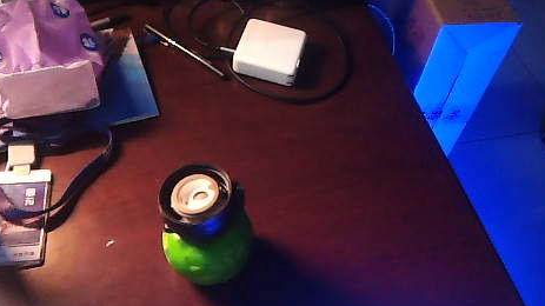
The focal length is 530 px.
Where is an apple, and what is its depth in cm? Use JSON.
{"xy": [210, 250], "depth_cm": 45.6}
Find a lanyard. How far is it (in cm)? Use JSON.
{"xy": [12, 219], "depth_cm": 52.7}
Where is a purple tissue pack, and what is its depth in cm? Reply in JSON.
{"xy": [40, 54], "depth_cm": 54.5}
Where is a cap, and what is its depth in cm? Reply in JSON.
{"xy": [195, 197], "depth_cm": 43.8}
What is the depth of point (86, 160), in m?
0.583
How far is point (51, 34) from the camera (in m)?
0.579
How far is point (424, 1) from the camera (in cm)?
75.4
